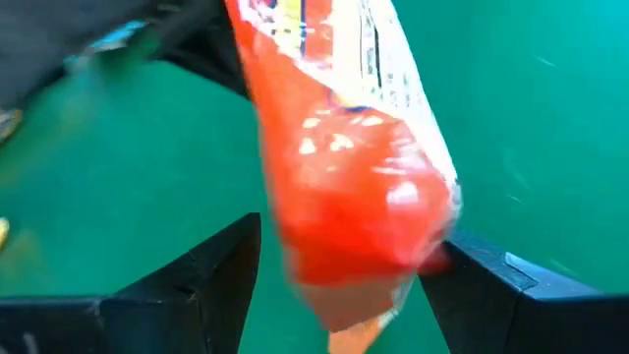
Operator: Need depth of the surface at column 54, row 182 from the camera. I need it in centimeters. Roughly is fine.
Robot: Approximately 28cm.
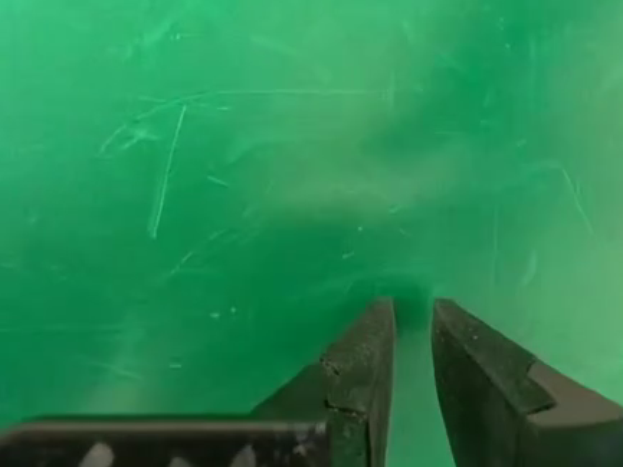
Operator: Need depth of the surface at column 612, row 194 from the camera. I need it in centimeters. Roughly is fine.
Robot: Approximately 11cm.
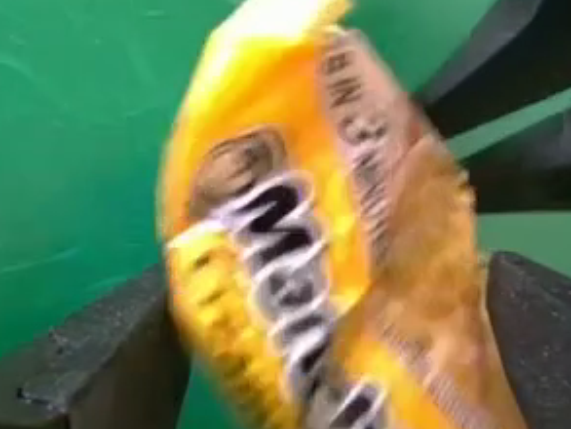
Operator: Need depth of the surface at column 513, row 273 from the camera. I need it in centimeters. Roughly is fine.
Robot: Approximately 10cm.
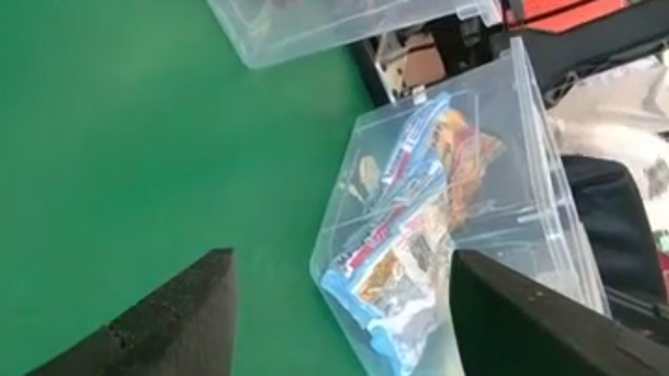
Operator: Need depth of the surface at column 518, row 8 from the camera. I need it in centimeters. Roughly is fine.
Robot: Approximately 78cm.
